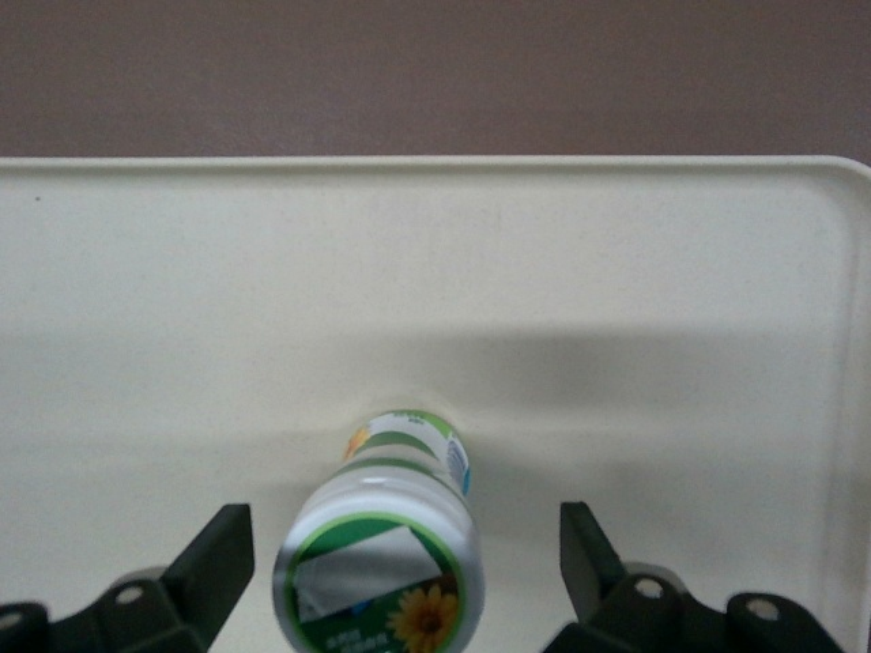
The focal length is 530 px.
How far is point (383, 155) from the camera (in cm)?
20.4
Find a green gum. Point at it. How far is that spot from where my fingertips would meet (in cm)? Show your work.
Where the fingertips would meet: pixel (409, 507), depth ~ 15.5 cm
Green gum: pixel (387, 551), depth ~ 13.1 cm
Ahead = object depth - fingertip depth = 13.1 - 15.5 = -2.4 cm
Right of the fingertips ~ -0.4 cm
Down from the fingertips ~ 0.3 cm
Total distance = sqrt(ahead**2 + right**2 + down**2) = sqrt((-2.4)**2 + (-0.4)**2 + 0.3**2) = 2.5 cm
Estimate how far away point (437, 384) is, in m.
0.212
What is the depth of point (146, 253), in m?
0.209
